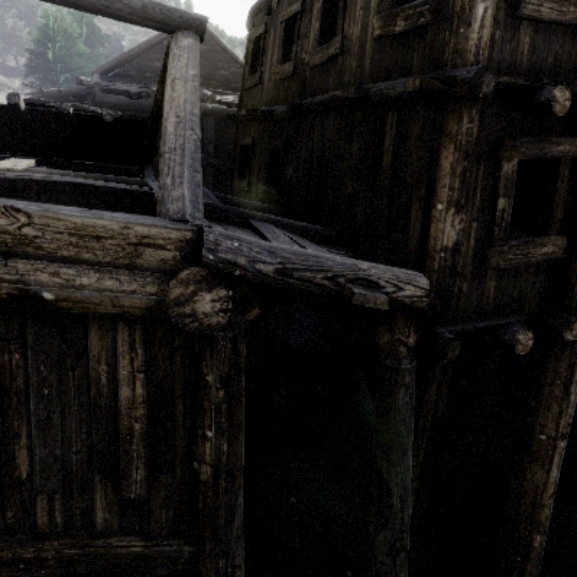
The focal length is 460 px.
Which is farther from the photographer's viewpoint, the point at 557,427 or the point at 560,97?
the point at 557,427

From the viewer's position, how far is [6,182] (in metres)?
5.31

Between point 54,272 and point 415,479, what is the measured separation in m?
4.92

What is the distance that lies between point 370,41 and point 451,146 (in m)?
2.57

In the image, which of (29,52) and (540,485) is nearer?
(540,485)

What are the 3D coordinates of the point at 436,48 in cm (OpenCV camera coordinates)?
(173, -283, 528)

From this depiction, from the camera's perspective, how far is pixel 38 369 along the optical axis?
151 inches

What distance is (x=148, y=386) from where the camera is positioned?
4190mm

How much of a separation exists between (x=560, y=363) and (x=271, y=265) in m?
4.60

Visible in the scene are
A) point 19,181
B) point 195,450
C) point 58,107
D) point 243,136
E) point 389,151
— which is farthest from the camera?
point 243,136

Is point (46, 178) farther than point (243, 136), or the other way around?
point (243, 136)

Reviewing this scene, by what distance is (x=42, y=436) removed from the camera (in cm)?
398

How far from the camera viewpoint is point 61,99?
2433cm

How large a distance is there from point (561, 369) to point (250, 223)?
4.60 m

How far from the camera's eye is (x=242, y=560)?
16.5ft

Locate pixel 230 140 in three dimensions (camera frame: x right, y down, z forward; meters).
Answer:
(-2.83, -7.23, 21.91)

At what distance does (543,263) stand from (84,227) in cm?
552

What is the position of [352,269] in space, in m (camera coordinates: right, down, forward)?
(0.61, -0.20, 4.48)

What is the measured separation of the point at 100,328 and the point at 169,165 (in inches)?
72.9

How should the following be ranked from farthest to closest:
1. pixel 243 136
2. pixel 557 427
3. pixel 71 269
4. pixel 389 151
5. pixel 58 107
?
1. pixel 243 136
2. pixel 58 107
3. pixel 557 427
4. pixel 389 151
5. pixel 71 269

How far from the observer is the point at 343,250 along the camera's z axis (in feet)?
21.6

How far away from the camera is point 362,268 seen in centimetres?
455

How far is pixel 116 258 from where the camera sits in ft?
12.4
